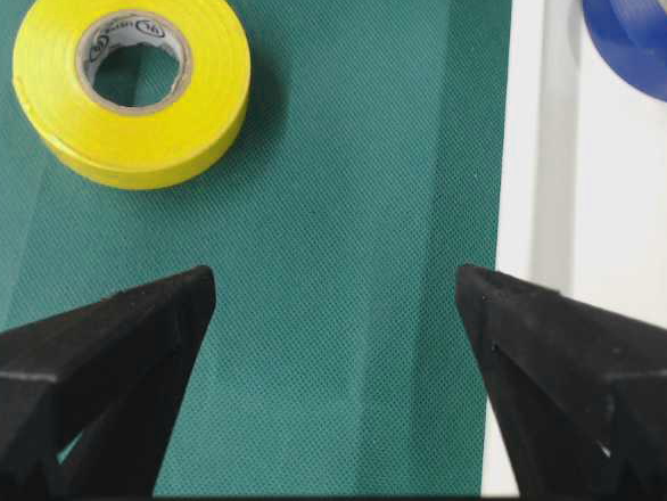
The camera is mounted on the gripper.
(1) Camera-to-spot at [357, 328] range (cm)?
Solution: 24.3 centimetres.
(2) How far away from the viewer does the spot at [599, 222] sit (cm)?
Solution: 26.2 centimetres.
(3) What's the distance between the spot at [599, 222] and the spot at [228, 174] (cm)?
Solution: 13.1 centimetres.
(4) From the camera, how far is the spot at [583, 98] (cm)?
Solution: 27.4 centimetres.
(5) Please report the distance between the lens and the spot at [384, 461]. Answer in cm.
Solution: 23.4 centimetres.
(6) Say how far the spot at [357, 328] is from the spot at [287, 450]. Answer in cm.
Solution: 4.5 centimetres.
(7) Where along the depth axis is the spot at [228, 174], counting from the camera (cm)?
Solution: 25.0 centimetres.
